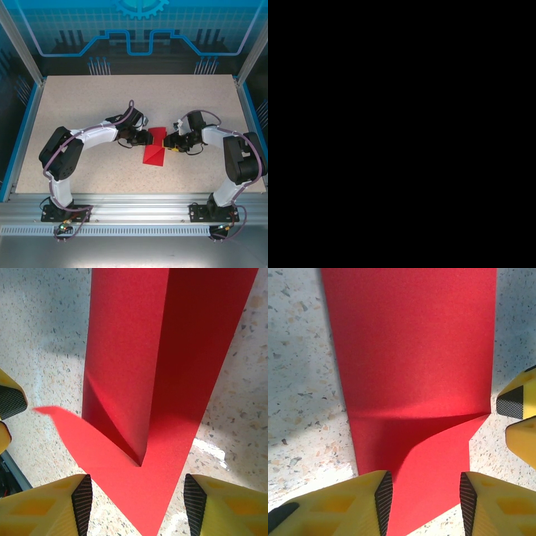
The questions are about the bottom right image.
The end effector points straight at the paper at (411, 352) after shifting 0.010 m left and 0.038 m up.
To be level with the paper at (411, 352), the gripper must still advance 0.072 m.
